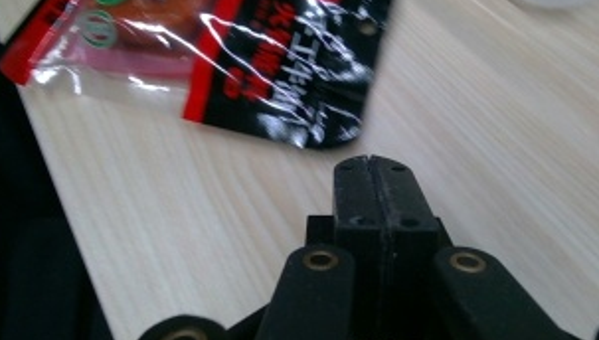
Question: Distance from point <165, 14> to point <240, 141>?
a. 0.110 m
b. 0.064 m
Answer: b.

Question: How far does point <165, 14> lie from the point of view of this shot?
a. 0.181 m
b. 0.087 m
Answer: a.

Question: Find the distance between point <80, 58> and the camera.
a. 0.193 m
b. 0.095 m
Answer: a.

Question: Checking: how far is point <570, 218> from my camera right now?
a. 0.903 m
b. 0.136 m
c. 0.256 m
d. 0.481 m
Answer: b.

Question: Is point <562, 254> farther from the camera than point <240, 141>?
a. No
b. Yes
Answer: a.

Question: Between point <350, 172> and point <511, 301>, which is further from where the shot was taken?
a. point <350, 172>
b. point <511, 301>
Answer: a.

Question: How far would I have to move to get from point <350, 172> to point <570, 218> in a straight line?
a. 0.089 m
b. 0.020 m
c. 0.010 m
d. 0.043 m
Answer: a.

